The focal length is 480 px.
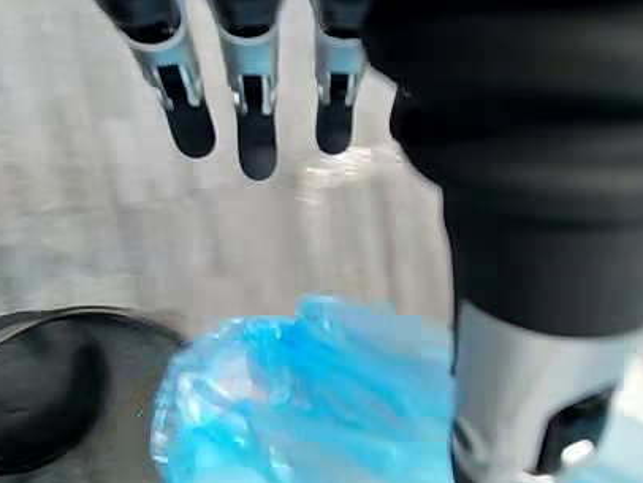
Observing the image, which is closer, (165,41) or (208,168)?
(165,41)

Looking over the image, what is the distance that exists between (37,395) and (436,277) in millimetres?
753

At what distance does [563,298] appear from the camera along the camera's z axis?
53mm

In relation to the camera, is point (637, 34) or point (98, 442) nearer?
point (637, 34)

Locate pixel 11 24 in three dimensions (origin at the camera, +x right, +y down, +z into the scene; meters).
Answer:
(-0.332, -0.233, 0.515)

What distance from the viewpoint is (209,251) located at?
666 millimetres

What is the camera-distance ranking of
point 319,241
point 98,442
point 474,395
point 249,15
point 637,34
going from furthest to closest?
1. point 319,241
2. point 98,442
3. point 249,15
4. point 474,395
5. point 637,34

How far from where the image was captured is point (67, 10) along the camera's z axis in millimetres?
549

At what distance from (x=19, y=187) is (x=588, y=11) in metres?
0.592

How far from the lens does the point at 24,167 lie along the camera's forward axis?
52.1cm

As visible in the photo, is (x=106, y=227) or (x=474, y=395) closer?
(x=474, y=395)

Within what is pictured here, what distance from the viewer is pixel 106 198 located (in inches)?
22.67

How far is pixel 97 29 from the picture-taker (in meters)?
0.569

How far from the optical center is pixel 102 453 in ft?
1.802

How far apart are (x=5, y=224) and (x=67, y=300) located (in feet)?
0.343

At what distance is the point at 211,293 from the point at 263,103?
1.753 feet

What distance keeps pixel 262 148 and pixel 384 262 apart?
742 mm

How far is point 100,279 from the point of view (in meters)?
0.569

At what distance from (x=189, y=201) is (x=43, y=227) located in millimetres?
179

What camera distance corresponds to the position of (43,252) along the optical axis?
531 millimetres

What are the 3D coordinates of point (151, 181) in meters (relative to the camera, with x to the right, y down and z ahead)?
(-0.217, -0.078, 0.612)

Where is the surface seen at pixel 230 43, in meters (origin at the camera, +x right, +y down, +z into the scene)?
(-0.026, -0.057, 0.139)

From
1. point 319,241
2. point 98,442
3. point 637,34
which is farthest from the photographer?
point 319,241
